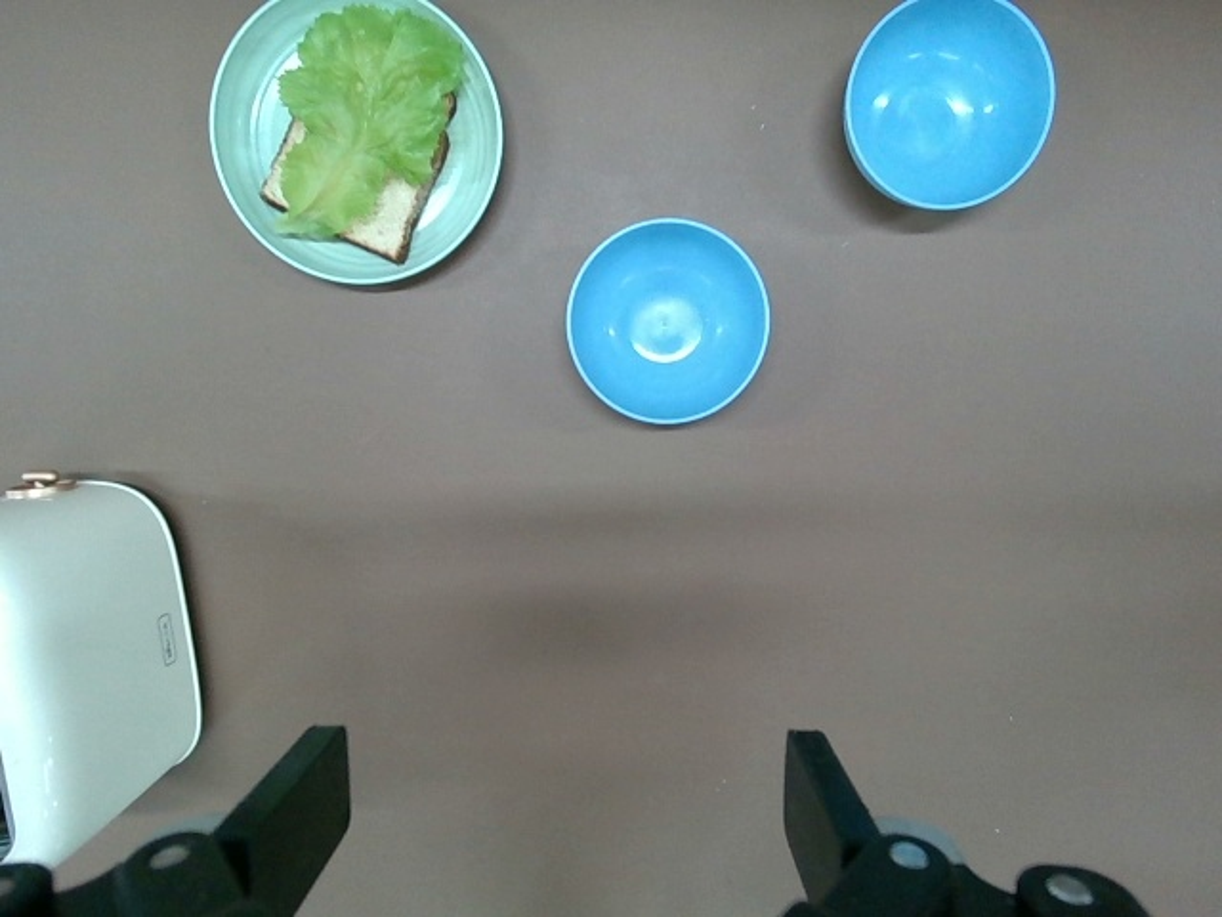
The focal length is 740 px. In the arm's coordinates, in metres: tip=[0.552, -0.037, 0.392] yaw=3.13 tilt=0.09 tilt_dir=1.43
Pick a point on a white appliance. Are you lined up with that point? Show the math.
White appliance: at (100, 677)
Spot straight below the gripper: (609, 455)
Offset right in the picture ≈ -0.321 m
Offset up in the picture ≈ -0.119 m
Picture right, in the arm's axes = (cos(yaw), sin(yaw)) = (cos(3.13), sin(3.13)) = (-1.000, 0.012)
Picture up, in the arm's axes = (-sin(yaw), cos(yaw)) = (-0.012, -1.000)
Move = offset right × picture right + offset up × picture up = -0.321 × (-1.000, 0.012) + (-0.119) × (-0.012, -1.000) = (0.322, 0.115) m
Goal = tip + move = (0.552, -0.037) + (0.322, 0.115) = (0.874, 0.078) m
Distance to move = √(0.322² + 0.115²) = 0.342 m
Lined up (within 0.02 m)? 0.342 ≥ 0.02, so no
